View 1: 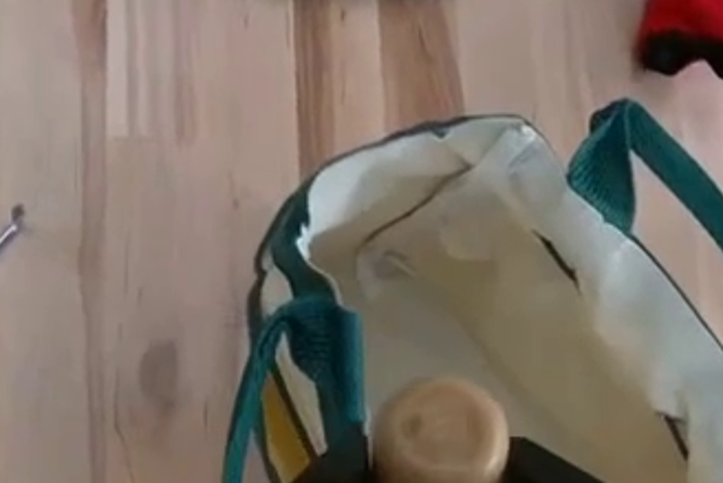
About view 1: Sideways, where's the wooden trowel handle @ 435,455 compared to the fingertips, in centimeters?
left 0.3 centimeters
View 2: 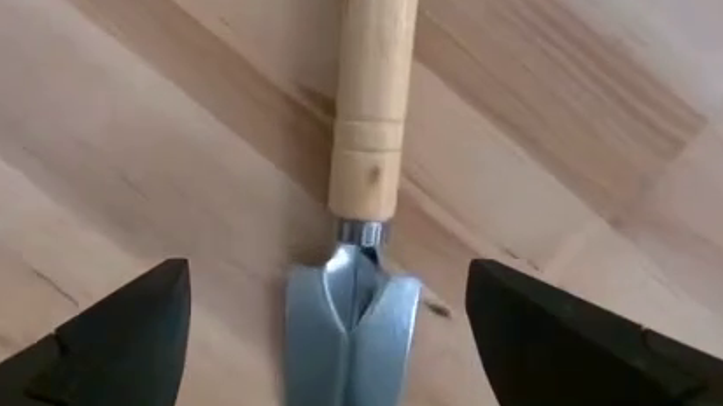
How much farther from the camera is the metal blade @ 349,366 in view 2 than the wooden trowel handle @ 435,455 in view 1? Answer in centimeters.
6.3 centimeters
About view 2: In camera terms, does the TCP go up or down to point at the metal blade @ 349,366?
down
